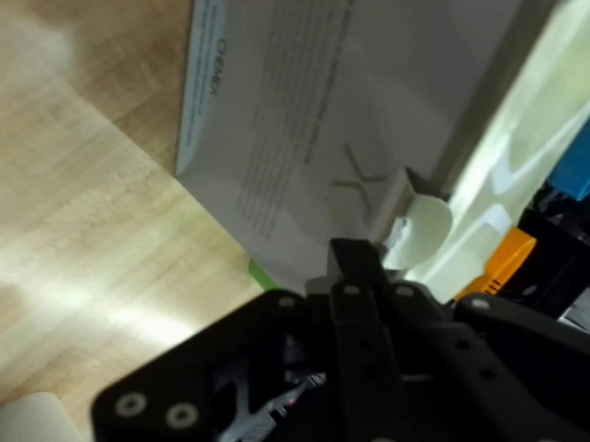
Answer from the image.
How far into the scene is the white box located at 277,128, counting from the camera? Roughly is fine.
About 19 cm from the camera.
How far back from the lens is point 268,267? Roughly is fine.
About 22 cm from the camera.
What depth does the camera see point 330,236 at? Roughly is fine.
About 18 cm.
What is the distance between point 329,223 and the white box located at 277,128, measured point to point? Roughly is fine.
The distance is about 5 cm.
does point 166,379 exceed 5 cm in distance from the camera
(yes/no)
Yes.
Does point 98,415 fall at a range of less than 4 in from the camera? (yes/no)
Yes.
